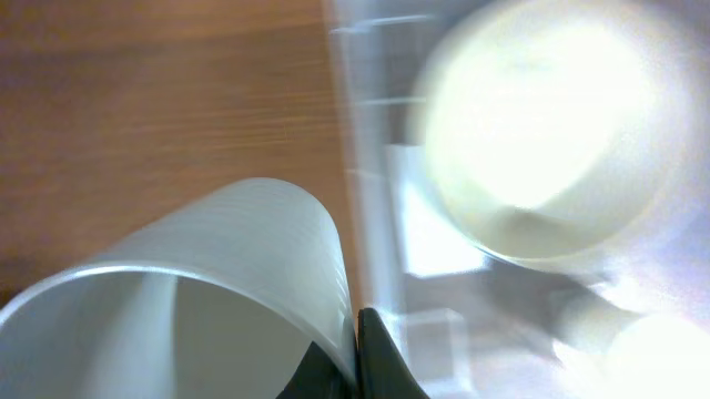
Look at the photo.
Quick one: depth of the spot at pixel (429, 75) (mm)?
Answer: 326 millimeters.
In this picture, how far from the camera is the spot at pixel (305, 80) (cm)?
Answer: 32.2 centimeters.
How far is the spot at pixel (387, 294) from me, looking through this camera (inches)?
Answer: 13.4 inches.
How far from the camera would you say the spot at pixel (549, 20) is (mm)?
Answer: 289 millimeters.
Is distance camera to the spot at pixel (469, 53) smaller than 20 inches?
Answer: Yes.
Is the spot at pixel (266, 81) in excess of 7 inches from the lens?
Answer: Yes.
